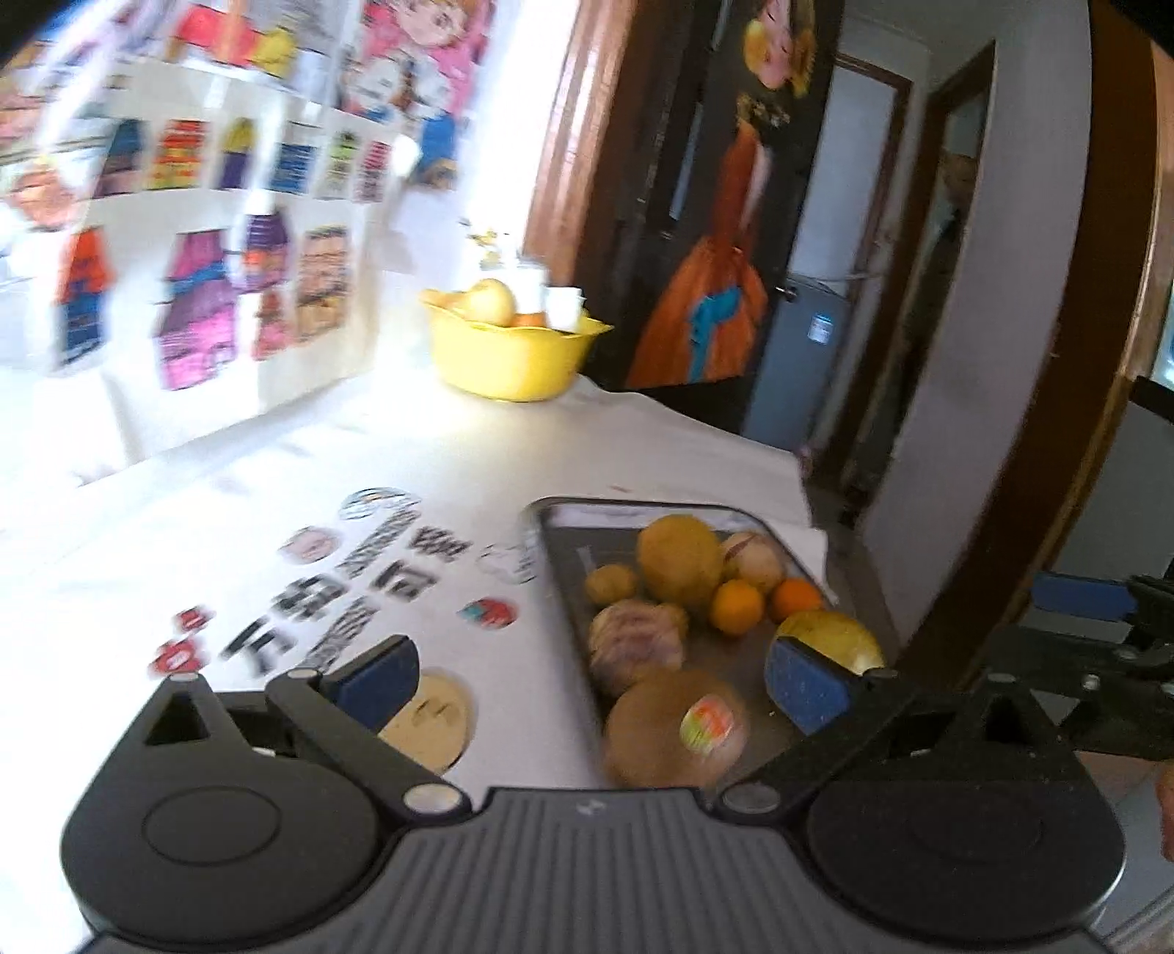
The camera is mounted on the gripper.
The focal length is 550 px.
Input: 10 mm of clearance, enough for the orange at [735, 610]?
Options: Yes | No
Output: No
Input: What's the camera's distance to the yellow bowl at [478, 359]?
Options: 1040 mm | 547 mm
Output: 547 mm
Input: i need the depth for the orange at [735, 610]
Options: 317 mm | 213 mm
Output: 317 mm
